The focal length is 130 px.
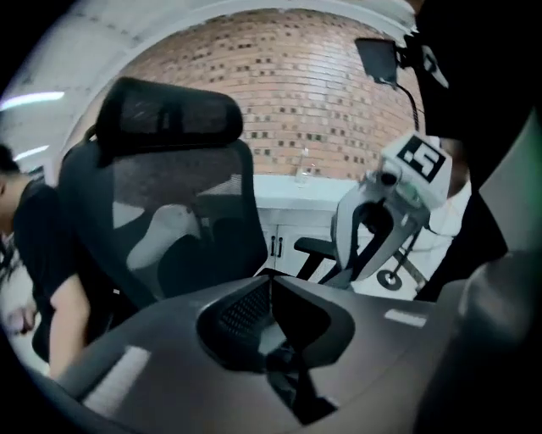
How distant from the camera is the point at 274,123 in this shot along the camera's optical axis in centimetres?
78.3

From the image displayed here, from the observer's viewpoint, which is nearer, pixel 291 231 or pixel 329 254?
pixel 329 254

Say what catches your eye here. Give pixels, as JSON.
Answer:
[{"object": "brick wall", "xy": [280, 93]}]

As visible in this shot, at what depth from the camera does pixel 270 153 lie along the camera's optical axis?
2.862ft

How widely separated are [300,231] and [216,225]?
1.260 ft

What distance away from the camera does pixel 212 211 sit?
0.319 m

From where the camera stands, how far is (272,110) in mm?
746

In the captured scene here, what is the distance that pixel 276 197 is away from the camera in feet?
1.562

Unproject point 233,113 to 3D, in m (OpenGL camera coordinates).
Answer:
(-0.103, 0.282, -0.291)

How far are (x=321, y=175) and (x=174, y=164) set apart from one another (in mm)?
919

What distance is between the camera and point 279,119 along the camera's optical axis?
2.527 ft

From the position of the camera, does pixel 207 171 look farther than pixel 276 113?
No

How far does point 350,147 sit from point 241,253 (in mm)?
1017

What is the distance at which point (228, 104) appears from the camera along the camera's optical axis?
0.901 ft

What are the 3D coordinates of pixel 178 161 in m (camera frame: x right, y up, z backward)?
(-0.214, 0.124, -0.245)

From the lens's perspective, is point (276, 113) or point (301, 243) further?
point (276, 113)

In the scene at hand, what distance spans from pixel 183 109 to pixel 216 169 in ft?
0.576

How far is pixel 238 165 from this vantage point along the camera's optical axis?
0.394 m
